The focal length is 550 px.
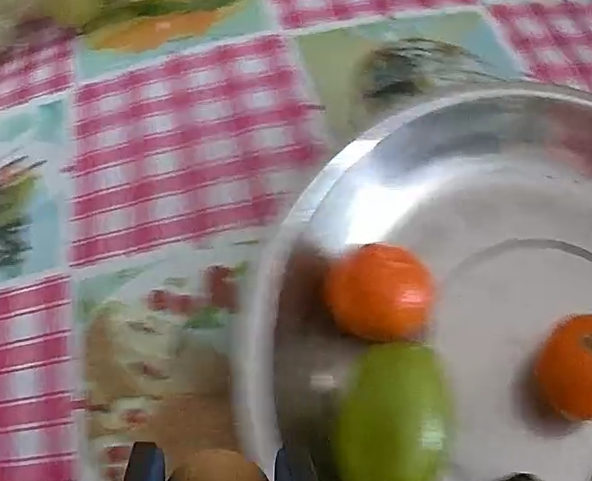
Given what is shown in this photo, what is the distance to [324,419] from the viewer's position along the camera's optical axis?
0.178 metres

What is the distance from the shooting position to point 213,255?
0.734ft

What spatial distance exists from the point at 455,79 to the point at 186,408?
0.665 ft

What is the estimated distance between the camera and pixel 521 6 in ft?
0.963

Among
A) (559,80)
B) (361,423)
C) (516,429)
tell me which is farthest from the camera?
(559,80)

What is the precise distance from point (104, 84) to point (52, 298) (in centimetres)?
13.1

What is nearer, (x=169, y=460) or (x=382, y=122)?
(x=169, y=460)

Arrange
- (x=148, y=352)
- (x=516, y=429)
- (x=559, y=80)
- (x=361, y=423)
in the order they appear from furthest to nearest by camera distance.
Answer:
(x=559, y=80), (x=148, y=352), (x=516, y=429), (x=361, y=423)

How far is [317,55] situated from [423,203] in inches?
4.20

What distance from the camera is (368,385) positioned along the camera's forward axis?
0.534ft

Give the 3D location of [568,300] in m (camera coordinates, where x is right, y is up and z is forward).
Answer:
(0.111, -0.020, 0.203)

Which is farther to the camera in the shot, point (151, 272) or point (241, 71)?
point (241, 71)

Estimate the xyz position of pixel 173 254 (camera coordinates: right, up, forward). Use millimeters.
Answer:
(-51, -6, 225)

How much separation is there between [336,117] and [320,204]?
0.075 metres

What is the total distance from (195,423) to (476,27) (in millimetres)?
253

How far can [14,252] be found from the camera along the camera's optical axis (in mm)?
236

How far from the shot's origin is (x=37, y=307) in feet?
0.717

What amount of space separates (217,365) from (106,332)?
49 mm

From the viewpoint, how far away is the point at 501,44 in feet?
0.911

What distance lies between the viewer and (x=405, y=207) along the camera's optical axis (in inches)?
8.70

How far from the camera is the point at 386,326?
0.180 metres

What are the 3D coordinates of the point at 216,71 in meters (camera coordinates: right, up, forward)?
(-0.039, 0.090, 0.281)

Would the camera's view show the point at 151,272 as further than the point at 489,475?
Yes
